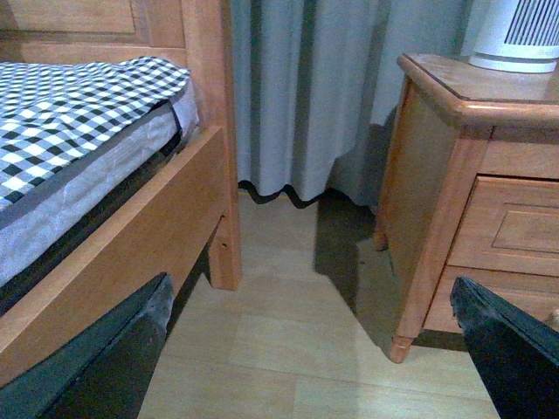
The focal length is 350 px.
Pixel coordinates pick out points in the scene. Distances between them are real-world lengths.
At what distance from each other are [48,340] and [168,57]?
1.425 ft

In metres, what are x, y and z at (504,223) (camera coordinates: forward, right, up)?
(0.459, 0.299, -0.011)

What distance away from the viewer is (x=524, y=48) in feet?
1.760

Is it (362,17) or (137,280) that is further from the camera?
(362,17)

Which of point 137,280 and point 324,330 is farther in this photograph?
point 324,330

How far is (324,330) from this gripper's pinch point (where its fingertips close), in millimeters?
660

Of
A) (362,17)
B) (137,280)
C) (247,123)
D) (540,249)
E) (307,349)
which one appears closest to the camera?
(137,280)

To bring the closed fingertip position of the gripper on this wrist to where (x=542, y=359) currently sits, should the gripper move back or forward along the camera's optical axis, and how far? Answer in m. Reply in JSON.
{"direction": "back", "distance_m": 0.031}

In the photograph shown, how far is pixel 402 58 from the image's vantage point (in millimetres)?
687

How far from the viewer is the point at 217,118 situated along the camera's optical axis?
0.563 m

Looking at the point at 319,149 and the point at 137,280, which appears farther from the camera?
the point at 319,149

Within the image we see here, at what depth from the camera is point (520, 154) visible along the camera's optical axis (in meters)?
0.421

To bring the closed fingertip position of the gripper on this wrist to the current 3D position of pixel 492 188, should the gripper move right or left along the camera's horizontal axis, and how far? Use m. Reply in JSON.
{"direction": "right", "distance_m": 0.262}

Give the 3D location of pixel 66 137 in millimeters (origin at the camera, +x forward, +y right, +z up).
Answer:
(293, -180, 65)

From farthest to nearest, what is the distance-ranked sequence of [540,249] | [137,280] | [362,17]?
[362,17] → [540,249] → [137,280]

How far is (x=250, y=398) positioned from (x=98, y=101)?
514 mm

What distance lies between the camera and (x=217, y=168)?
1.860 feet

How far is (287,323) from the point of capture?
0.735 meters

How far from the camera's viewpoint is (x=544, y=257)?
0.475 m

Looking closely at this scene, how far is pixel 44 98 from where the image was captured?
0.357 meters

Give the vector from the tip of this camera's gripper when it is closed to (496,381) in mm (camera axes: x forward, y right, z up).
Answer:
(-18, 44, -19)

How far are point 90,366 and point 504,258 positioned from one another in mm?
550

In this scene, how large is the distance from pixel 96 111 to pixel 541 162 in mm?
506

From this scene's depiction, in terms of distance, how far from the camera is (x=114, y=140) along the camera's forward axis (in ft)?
1.130

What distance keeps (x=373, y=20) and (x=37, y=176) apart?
84.6cm

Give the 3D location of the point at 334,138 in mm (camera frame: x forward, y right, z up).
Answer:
(1020, 163, 223)

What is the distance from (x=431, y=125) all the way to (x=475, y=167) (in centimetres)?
12.2
